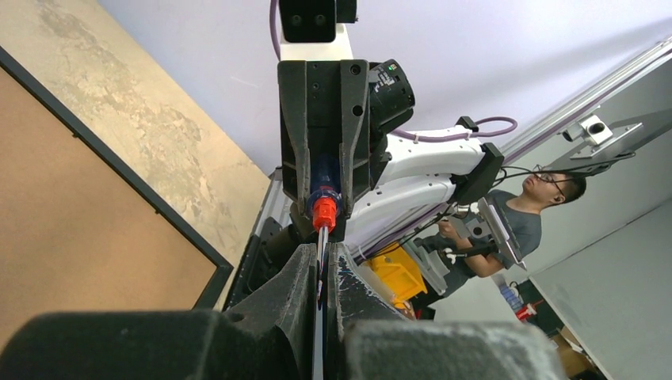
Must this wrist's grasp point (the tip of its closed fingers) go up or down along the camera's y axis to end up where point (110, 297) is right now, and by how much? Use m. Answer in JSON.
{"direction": "down", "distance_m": 0.065}

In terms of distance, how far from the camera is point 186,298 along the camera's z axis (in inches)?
14.18

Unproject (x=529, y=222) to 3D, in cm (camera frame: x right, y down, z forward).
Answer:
(87.3, 13.3, 156.6)

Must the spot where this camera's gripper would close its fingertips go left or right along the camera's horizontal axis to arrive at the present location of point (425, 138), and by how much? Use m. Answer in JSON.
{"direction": "right", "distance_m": 0.124}

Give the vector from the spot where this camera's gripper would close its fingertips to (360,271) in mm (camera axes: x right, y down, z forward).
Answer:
(56, 174, 725)

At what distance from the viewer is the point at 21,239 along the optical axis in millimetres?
263

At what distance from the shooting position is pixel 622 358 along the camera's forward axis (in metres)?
2.283

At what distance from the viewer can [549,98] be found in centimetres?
73.2

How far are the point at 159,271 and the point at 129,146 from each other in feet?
0.660

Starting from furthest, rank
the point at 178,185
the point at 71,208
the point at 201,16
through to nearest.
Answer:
the point at 201,16 > the point at 178,185 > the point at 71,208

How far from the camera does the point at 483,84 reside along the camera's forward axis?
0.711m

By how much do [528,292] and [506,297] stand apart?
0.674 ft

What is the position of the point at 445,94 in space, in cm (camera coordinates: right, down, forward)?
(22.1, -20.9, 71.9)

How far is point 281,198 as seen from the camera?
2.469 ft

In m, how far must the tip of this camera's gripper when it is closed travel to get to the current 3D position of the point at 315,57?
0.186

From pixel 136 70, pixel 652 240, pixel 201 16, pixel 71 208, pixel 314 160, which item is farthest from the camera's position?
pixel 652 240

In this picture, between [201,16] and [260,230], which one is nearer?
[260,230]

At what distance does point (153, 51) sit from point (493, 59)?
683 mm

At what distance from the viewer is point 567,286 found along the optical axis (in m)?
2.848

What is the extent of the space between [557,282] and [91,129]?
3.446 metres

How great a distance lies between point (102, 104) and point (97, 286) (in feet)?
0.943

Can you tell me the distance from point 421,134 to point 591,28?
19.34 inches

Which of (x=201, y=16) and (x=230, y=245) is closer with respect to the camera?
(x=230, y=245)

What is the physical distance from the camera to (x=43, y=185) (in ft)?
0.991

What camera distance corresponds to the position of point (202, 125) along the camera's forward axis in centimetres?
65.9

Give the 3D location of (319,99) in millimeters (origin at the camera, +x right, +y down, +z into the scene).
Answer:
(-16, -72, 259)

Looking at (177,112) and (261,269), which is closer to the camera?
(261,269)
